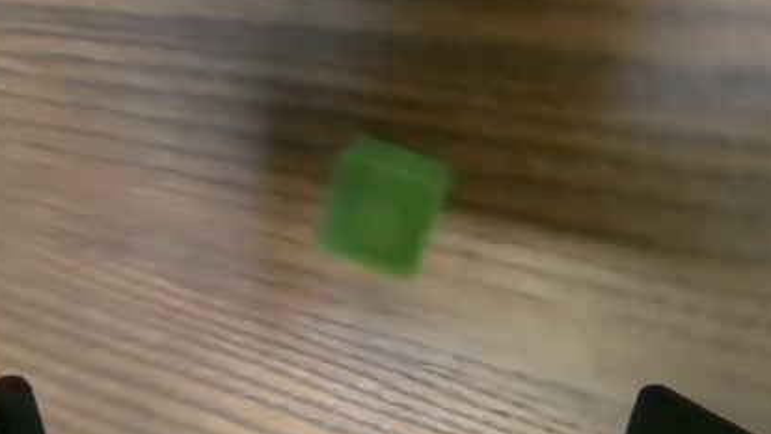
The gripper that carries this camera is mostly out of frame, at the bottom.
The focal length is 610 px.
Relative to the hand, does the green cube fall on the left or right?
Pretty sure it's right.

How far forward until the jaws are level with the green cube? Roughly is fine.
0.06 meters from the fingertips.

